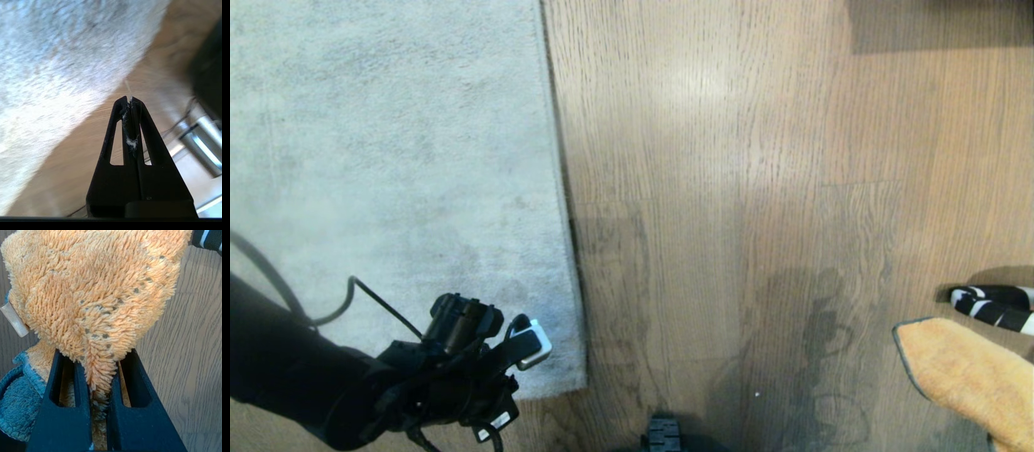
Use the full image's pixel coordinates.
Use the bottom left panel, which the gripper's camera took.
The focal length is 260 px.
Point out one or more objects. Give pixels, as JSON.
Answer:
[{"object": "cloth", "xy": [94, 275]}]

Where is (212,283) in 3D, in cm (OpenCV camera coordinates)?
(15.6, -9.0, 42.9)

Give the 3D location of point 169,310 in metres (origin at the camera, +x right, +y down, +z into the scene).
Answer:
(0.094, -0.051, 0.440)

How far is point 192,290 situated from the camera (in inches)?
16.91

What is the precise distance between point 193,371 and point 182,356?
4.2cm

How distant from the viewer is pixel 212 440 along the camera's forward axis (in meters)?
0.593

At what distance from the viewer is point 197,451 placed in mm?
603

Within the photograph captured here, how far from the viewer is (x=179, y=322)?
0.453 metres

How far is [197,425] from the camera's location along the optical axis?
56.7cm

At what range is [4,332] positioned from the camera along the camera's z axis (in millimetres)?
425

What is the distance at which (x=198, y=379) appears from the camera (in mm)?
512

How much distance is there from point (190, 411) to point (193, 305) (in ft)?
0.735

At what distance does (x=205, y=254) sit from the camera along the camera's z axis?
1.332ft
